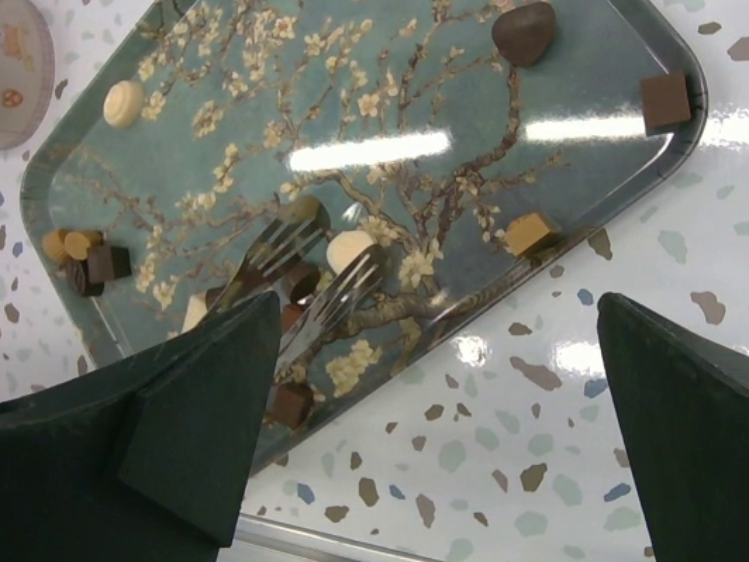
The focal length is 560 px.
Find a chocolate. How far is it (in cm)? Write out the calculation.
Location: (524, 33)
Opposite edges: (499, 49), (554, 21)
Apparent span = sqrt((554 - 499)^2 + (49 - 21)^2) = 62 px
Actual span ≈ 3.0 cm
Depth = focal length * actual span / apparent span = 560 * 3.0 / 62 = 27.1 cm
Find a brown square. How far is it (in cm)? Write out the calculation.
Location: (665, 96)
Opposite edges: (660, 76), (670, 128)
Apparent span = sqrt((670 - 660)^2 + (128 - 76)^2) = 53 px
Actual span ≈ 2.6 cm
Depth = focal length * actual span / apparent span = 560 * 2.6 / 53 = 27.5 cm
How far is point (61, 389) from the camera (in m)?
0.085
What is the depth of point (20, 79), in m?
0.432
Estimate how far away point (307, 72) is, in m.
0.353
